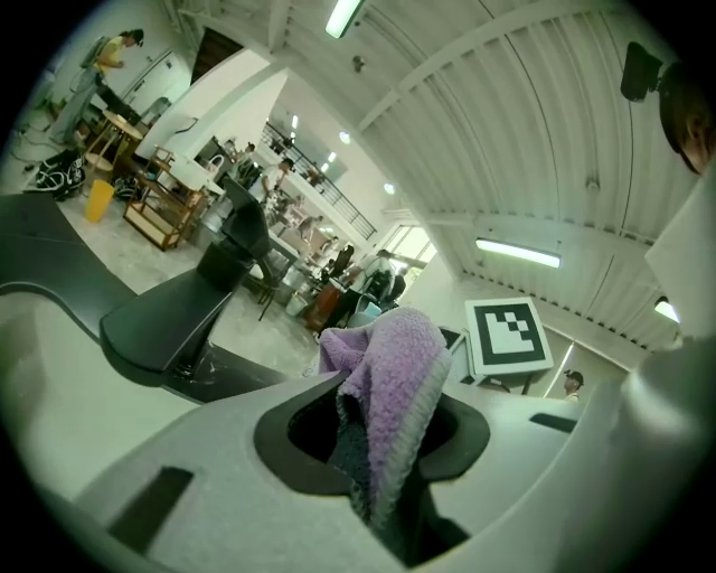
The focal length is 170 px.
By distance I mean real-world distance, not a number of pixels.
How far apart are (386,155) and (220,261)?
3025 millimetres

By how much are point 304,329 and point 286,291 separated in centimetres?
62.8

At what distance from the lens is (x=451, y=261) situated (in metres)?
3.711

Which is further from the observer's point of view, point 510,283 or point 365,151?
point 510,283

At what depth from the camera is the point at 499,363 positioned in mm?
103

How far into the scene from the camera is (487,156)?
135.7cm

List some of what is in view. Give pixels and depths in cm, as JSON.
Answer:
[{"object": "purple cloth", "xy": [392, 381], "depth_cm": 6.8}]

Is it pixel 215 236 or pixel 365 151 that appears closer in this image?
pixel 215 236

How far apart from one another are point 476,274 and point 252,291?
4.597 m

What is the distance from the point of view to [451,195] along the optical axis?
2.306 metres

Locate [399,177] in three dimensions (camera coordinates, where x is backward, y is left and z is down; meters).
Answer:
(-2.514, -0.604, -1.816)

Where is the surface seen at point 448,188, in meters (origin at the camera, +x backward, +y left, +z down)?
(-2.241, -1.296, -1.502)

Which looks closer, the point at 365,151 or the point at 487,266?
the point at 365,151

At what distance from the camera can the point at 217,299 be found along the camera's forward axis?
11.4 centimetres

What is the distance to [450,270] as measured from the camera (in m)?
3.872

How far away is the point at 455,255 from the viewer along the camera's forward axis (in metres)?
3.694

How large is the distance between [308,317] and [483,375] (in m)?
2.521

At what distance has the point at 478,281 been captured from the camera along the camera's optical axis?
12.028 feet
